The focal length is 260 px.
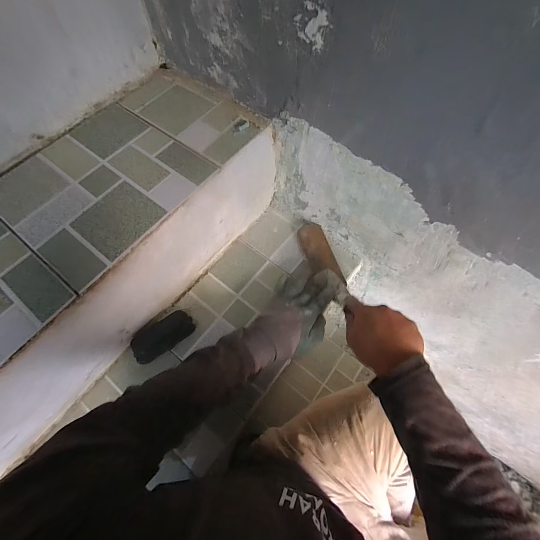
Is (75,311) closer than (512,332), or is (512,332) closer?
(75,311)

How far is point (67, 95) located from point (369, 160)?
0.478 meters

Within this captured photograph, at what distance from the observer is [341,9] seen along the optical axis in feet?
0.859

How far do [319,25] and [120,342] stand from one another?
52.2cm

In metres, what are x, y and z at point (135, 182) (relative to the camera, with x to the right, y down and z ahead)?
(-0.194, -0.126, 0.380)

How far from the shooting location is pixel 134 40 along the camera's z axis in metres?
0.443

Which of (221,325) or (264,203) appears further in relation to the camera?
(264,203)

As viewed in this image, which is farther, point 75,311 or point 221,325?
point 221,325

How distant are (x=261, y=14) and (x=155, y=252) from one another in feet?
1.055

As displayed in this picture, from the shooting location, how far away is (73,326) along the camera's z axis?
1.072 ft

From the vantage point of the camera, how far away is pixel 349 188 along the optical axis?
42.2 cm

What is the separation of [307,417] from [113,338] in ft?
1.259

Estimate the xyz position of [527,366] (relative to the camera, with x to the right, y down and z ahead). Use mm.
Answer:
(446, 166, 455)

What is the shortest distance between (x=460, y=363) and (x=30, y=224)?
2.735 feet

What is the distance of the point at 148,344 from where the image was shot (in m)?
0.472

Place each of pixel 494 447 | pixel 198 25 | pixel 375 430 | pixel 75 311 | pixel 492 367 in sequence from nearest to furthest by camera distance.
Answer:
pixel 75 311 < pixel 198 25 < pixel 375 430 < pixel 492 367 < pixel 494 447

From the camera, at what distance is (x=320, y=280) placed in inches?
19.22

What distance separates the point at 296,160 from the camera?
1.496 feet

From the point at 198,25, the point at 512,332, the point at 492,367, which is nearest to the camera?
the point at 198,25

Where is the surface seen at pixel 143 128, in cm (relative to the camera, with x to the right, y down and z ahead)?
(-20.5, -22.9, 42.5)

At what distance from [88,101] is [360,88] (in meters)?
0.442

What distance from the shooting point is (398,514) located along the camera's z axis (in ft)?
1.582

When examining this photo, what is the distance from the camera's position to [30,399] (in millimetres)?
349
